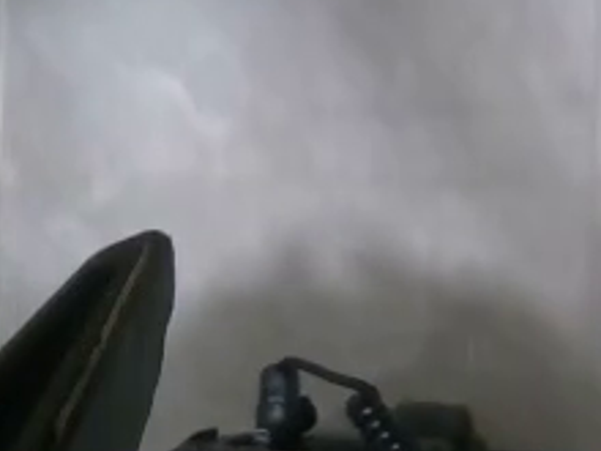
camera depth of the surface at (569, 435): 721 mm
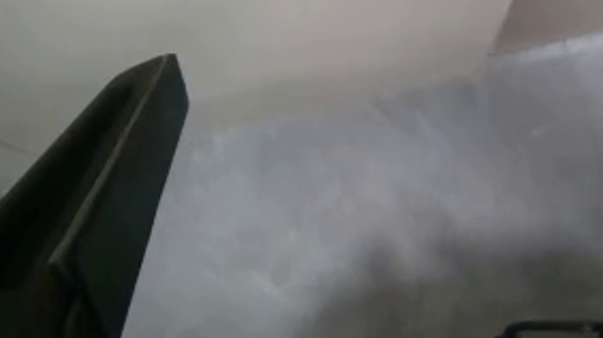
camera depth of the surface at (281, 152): 751 mm
